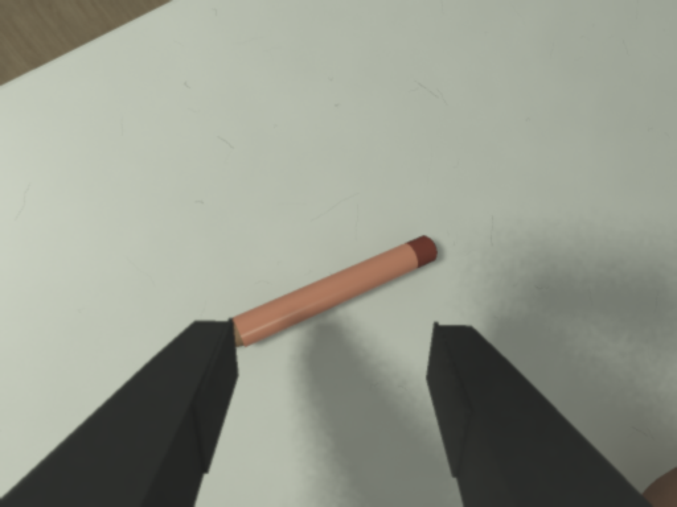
Of the two, the point at (x=626, y=446) and the pen at (x=332, y=291), the farther is the point at (x=626, y=446).
Looking through the camera, the point at (x=69, y=20) is about 0.961 m away.
Measured from the camera, the farther of the point at (x=119, y=233) and the point at (x=422, y=332) is the point at (x=422, y=332).
The range from the camera to the point at (x=83, y=62) is 0.127 m.
The camera's distance to the point at (x=117, y=281) comes out to 0.128 m.
